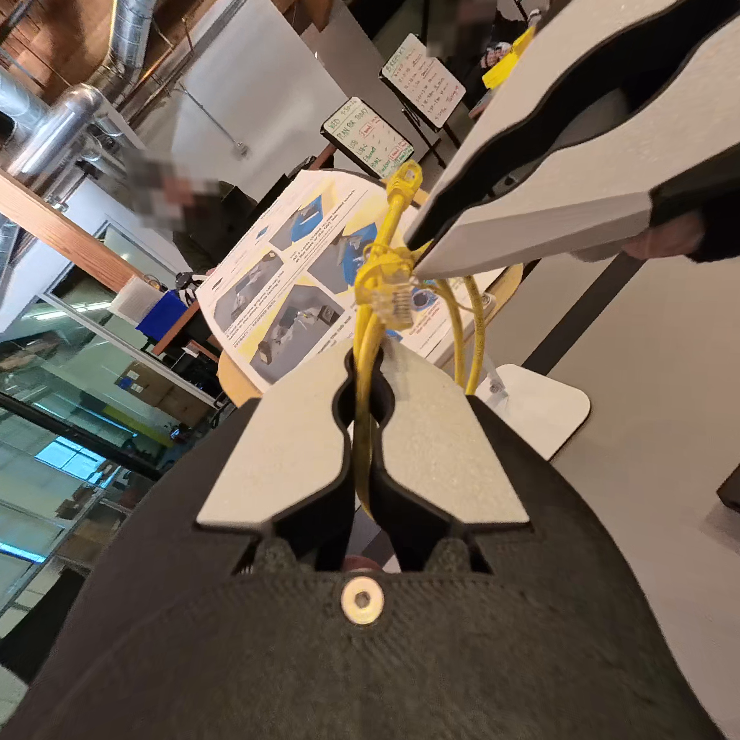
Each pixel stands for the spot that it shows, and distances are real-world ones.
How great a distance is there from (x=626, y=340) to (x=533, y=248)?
1.288 feet

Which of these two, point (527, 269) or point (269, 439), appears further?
point (527, 269)

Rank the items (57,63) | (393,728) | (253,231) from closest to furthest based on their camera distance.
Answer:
(393,728) < (253,231) < (57,63)

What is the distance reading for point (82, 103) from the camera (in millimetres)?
2114

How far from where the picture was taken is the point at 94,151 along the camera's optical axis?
2473 mm

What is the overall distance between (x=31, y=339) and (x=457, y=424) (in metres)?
5.39

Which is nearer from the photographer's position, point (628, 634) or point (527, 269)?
point (628, 634)

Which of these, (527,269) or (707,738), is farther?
(527,269)

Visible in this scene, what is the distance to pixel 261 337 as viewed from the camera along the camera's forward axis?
0.42 meters

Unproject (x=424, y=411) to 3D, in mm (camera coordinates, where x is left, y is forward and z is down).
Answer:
(-14, 89, 11)

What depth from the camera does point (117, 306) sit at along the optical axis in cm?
132.9

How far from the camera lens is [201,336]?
1487 mm

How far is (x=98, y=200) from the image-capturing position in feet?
10.12

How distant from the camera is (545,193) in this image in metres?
0.09

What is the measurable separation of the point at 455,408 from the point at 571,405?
0.37m

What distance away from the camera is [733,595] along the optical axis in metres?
0.23

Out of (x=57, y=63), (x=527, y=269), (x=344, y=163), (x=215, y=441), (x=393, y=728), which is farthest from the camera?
(x=344, y=163)

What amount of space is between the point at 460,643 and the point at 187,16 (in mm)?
4297

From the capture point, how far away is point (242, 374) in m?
0.41

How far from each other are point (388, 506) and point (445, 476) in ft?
0.04

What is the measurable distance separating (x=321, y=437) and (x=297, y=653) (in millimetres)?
42

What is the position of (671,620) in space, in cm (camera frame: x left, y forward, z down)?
(-21.0, 24.0, 17.5)

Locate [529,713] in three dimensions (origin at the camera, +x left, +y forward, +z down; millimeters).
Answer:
(-19, 40, 40)
